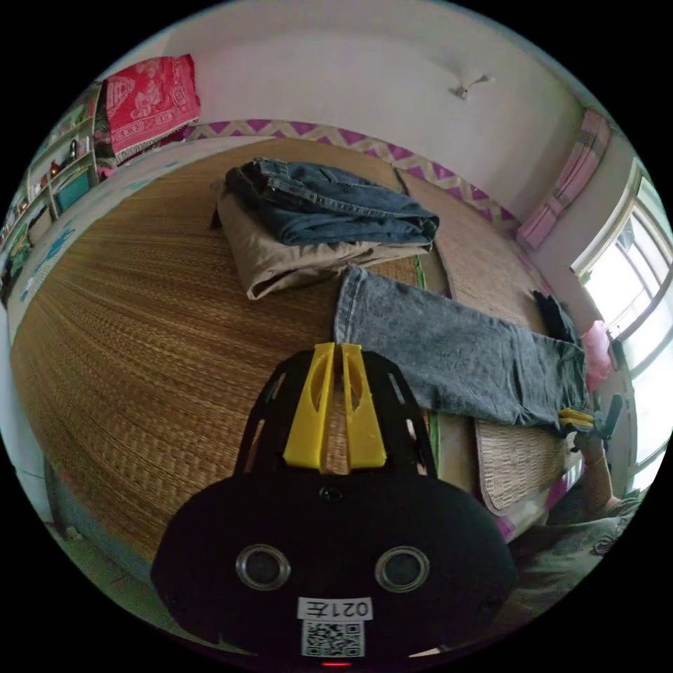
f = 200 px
(1) I'd like the distance from the camera to the point at <437, 246>.
Solution: Around 0.534 meters.
(2) How do the point at <249, 202> and the point at <369, 170> compare, which is closer to the camera?
Solution: The point at <249, 202> is closest.
(3) Estimate how far from the lens the point at <500, 239> is.
Solution: The depth is 1.098 meters.
(4) Please tell me the depth of the point at <180, 425> as seen from the camera.
Solution: 0.162 meters from the camera.
(5) Which lies at the greater depth: the point at <473, 288> or the point at <478, 404>?
Solution: The point at <473, 288>, I'd say.
(6) Length of the straight line joining the point at <478, 404> and the point at <180, 425>?
Solution: About 0.427 meters, straight-line.
